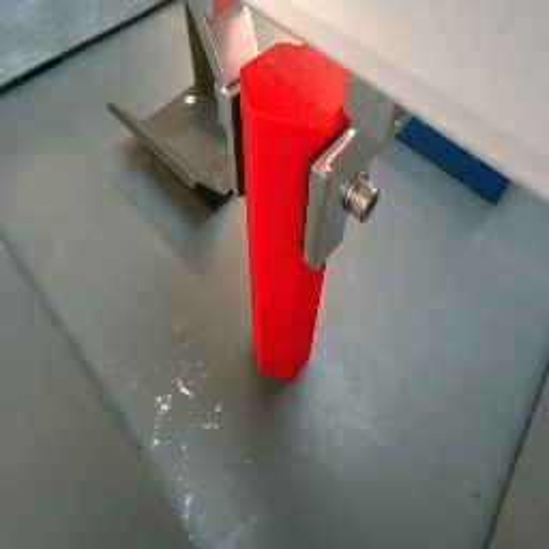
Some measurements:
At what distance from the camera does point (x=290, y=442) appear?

About 20.7 centimetres.

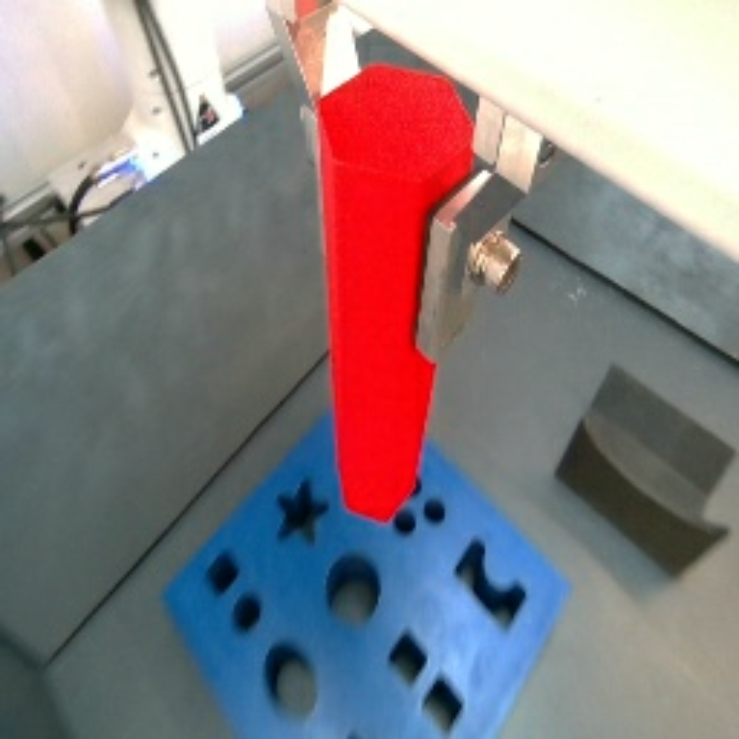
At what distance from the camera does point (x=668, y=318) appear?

About 52.9 centimetres.

